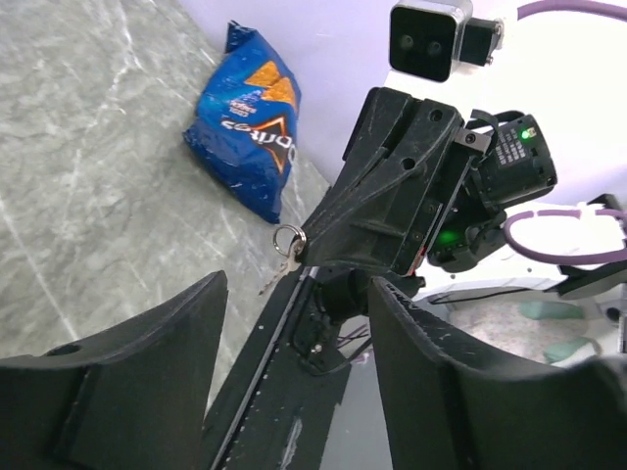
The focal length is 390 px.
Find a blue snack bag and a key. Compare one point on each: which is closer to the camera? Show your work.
Blue snack bag: pixel (240, 136), depth ≈ 51.8 cm
Key: pixel (290, 264), depth ≈ 17.6 cm
Comparison: 17.6 < 51.8
Closer: key
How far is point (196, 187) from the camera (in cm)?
47.7
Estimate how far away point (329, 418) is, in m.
0.477
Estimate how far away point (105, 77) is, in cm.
44.1
